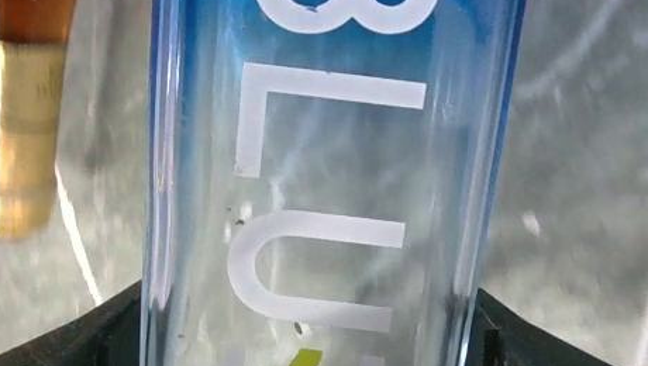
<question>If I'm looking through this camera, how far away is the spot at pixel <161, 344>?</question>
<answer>11 centimetres</answer>
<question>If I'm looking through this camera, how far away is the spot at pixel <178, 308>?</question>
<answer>11 centimetres</answer>
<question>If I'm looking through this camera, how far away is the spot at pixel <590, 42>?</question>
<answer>15 centimetres</answer>
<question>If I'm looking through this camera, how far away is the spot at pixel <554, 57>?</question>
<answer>16 centimetres</answer>
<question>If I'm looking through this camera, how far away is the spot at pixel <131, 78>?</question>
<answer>21 centimetres</answer>
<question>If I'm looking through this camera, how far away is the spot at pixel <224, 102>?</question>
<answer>10 centimetres</answer>
